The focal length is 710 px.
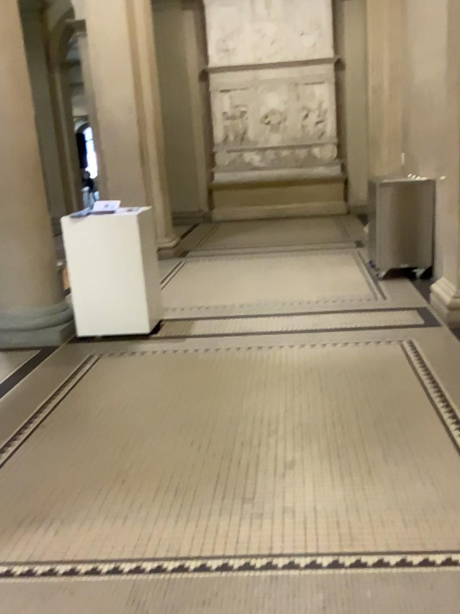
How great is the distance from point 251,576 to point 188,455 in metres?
1.10

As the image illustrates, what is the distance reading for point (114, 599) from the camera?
2.38 metres

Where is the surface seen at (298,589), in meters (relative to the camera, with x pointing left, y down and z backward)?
(-0.23, 0.95, -2.34)

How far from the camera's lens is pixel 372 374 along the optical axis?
443 cm

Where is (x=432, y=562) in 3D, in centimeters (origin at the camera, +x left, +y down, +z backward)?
(-72, 90, -243)

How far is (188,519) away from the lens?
288cm

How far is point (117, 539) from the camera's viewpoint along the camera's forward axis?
2.76 metres

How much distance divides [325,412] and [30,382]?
209cm

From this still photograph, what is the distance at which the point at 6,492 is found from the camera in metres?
3.24

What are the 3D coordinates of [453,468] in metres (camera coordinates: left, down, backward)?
(-1.01, 0.73, -3.14)

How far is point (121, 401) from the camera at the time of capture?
4306 millimetres

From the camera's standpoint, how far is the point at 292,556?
2544 millimetres

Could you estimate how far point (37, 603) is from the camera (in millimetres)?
2397

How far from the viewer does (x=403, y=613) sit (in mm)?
2177
